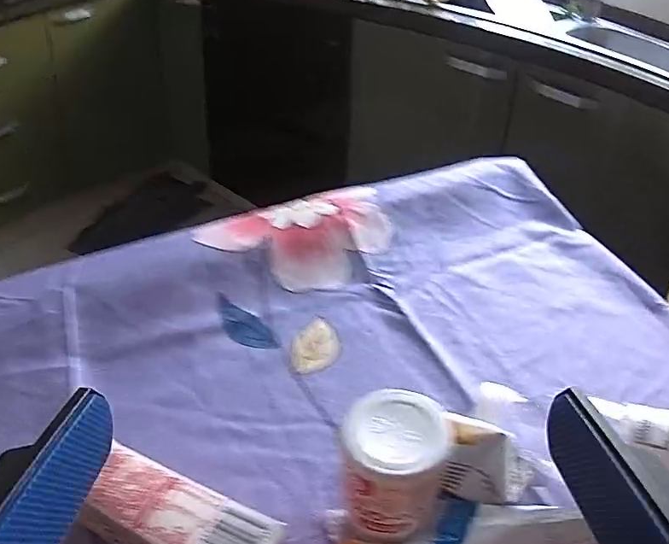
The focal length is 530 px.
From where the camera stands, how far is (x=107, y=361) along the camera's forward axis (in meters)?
0.327

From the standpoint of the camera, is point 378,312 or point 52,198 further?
point 52,198

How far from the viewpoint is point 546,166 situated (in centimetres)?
90.0

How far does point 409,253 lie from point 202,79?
52.78 inches

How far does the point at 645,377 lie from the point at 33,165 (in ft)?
5.674

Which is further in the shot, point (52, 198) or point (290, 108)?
point (52, 198)

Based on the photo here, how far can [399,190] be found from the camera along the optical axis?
47.5 centimetres

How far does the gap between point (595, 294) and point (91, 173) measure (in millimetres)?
1695

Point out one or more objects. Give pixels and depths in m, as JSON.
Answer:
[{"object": "worktop", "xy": [161, 321], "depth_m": 0.357}, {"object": "can", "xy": [393, 465], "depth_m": 0.196}]

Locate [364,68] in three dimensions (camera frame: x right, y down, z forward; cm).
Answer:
(6.8, -44.6, 109.4)

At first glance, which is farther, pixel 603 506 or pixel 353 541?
pixel 353 541

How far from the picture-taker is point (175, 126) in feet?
5.843

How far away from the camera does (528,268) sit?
16.96 inches

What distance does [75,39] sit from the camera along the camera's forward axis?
1.399 metres

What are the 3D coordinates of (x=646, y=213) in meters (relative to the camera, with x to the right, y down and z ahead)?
(0.543, -0.095, 0.795)

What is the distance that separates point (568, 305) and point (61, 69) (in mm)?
1608

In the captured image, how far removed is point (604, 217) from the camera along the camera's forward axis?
0.859 metres

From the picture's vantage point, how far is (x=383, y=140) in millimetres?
1158
